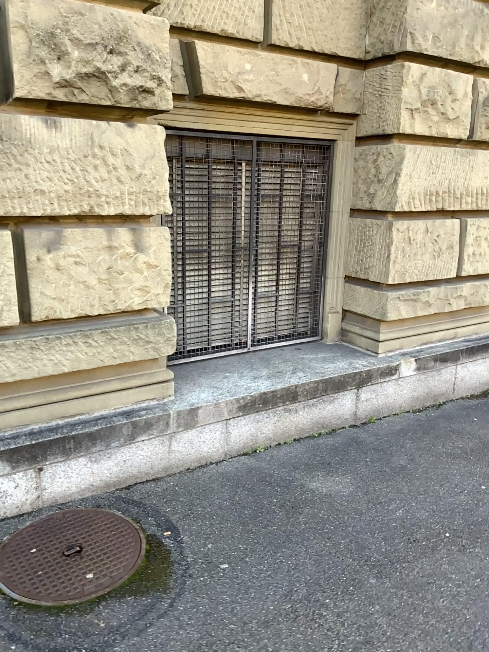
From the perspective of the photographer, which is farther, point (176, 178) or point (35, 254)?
point (176, 178)

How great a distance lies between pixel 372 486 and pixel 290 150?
233cm

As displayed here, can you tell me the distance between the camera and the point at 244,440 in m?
3.33

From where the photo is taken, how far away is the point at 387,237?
12.8 ft

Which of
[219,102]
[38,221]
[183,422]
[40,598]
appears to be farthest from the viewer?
[219,102]

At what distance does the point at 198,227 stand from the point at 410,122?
1.62 metres

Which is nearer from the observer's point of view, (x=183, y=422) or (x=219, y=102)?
(x=183, y=422)

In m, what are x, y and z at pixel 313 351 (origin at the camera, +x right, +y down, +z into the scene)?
(0.53, 0.25, 4.12)

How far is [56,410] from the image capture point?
2799mm

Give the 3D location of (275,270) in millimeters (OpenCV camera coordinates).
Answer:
(239, -370, 4105)

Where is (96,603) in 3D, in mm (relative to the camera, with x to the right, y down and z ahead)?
(-583, 1131, 2152)

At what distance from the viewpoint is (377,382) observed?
3926 millimetres

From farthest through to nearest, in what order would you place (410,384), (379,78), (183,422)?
(410,384) > (379,78) > (183,422)

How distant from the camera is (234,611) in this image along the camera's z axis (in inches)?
84.0

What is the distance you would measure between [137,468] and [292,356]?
4.90ft

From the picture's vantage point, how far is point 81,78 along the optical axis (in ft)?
8.05

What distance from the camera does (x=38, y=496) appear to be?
2684 millimetres

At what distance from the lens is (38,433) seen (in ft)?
8.75

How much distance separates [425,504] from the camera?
116 inches

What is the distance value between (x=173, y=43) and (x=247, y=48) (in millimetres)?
492

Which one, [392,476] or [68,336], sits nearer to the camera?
[68,336]

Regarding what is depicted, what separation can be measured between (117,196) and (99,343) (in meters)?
0.75

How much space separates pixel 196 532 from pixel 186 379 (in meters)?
1.11
